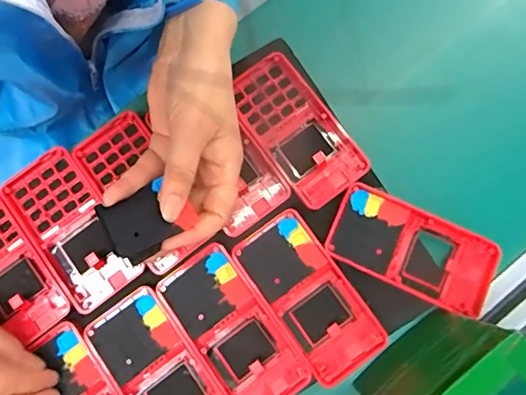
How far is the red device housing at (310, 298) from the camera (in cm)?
36.4
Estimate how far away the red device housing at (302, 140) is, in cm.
38.9
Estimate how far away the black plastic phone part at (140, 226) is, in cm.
31.0
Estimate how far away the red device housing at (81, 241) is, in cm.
37.6
